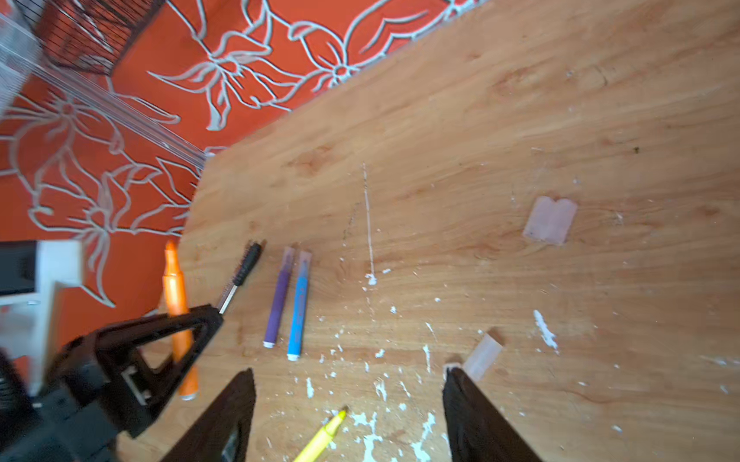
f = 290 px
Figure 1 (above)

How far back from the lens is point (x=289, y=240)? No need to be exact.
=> 0.46 m.
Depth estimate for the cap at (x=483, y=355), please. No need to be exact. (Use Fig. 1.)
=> 0.26 m.
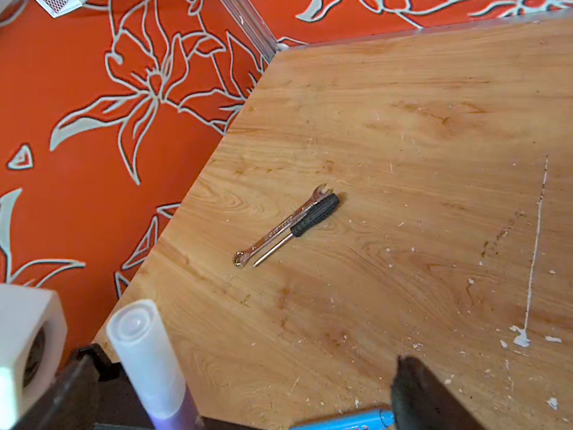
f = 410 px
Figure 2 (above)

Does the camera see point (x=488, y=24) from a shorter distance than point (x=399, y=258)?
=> Nope.
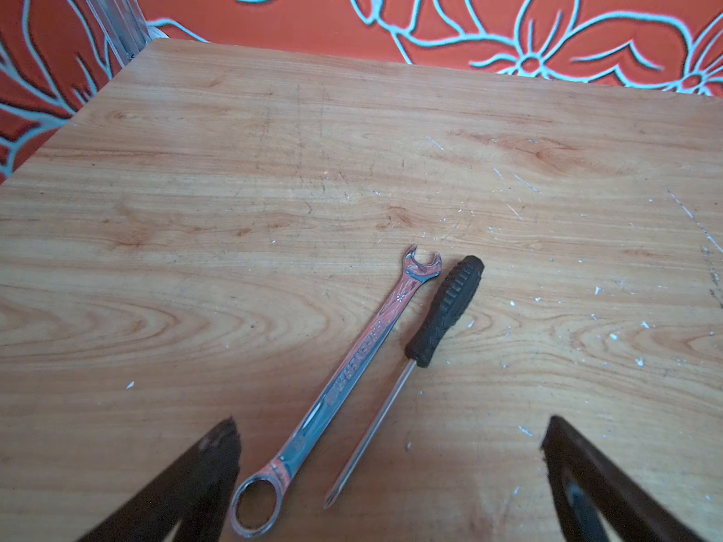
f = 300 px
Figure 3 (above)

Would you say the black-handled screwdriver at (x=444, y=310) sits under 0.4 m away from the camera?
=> Yep.
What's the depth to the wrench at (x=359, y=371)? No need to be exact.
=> 0.17 m.
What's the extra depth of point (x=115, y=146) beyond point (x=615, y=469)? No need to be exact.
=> 0.20 m.
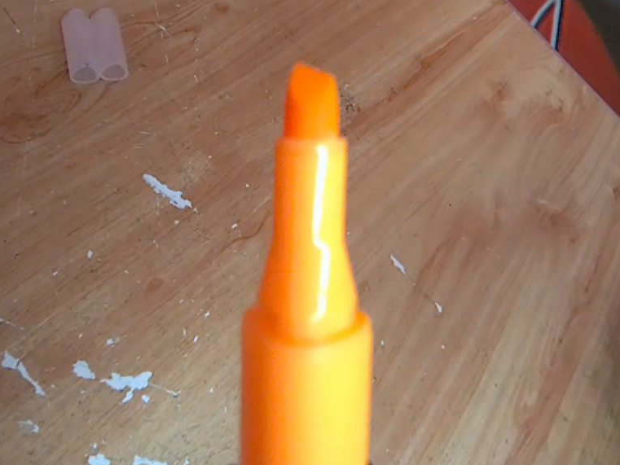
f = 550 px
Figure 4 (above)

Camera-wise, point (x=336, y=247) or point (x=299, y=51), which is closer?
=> Point (x=336, y=247).
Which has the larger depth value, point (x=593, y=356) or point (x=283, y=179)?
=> Point (x=593, y=356).
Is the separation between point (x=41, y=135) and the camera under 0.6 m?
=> Yep.
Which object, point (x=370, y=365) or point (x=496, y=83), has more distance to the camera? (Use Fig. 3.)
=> Point (x=496, y=83).
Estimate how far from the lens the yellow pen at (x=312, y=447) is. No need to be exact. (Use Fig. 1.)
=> 0.31 m.
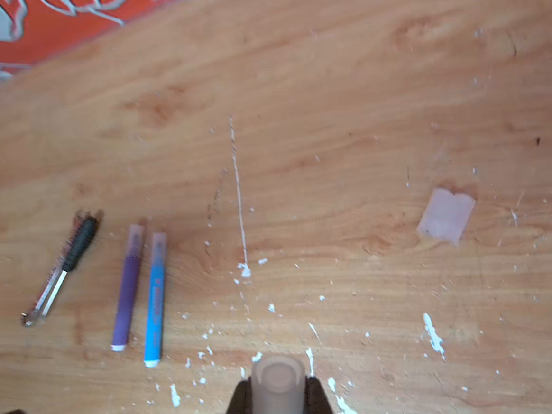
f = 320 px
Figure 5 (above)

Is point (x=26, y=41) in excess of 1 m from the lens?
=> Nope.
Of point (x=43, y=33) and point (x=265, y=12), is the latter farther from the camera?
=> Nope.
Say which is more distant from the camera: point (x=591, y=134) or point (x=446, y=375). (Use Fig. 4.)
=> Point (x=591, y=134).
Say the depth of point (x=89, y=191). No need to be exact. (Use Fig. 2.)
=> 0.68 m.
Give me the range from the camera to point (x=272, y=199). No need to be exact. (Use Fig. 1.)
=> 0.53 m.
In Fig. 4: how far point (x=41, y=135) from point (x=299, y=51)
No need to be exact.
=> 0.17 m.
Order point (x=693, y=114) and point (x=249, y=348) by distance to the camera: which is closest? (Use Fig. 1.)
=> Point (x=693, y=114).
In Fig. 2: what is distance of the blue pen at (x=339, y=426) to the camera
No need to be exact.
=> 0.40 m.
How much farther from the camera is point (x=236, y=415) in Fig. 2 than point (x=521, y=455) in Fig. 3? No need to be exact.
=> 0.33 m.
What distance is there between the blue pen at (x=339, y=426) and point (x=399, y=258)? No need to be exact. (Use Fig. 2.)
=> 0.16 m.
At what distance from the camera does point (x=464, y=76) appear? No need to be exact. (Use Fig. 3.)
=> 0.36 m.
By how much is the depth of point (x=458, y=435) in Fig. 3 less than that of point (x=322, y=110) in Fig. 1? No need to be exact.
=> 0.39 m.
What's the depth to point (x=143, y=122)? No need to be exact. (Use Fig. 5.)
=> 0.44 m.
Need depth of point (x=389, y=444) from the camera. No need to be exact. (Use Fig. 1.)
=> 0.28 m.
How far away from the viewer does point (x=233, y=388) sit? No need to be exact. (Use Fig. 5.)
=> 0.30 m.
